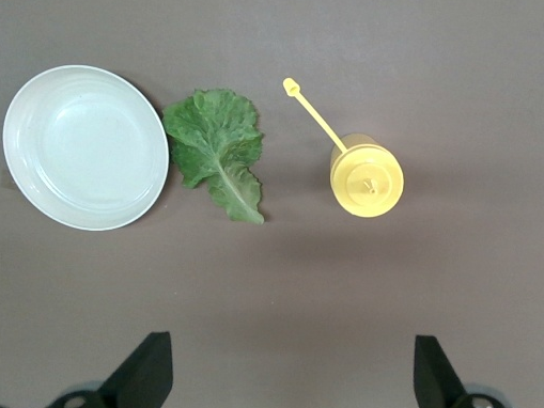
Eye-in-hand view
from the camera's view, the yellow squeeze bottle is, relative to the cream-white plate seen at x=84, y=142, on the right.
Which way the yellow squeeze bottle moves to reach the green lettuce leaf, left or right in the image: left.
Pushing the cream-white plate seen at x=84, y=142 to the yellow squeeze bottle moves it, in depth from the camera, closer
